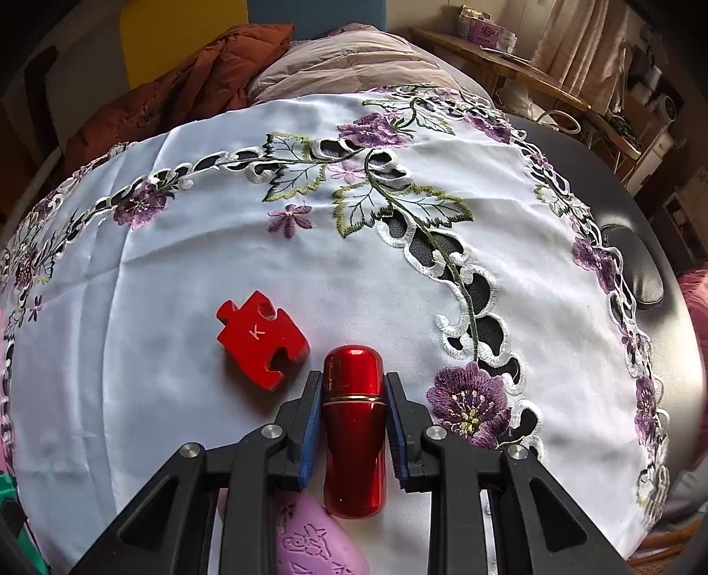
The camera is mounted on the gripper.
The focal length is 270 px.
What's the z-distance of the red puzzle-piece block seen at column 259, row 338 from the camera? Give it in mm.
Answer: 114 millimetres.
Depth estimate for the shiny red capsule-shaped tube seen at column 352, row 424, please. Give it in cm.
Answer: 9.3 centimetres.
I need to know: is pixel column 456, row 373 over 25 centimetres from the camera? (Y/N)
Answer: N.
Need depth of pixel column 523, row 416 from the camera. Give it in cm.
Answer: 11.3 centimetres.
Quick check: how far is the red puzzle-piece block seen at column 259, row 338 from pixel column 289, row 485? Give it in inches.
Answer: 2.6 inches.
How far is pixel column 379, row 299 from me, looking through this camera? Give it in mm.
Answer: 139 millimetres.
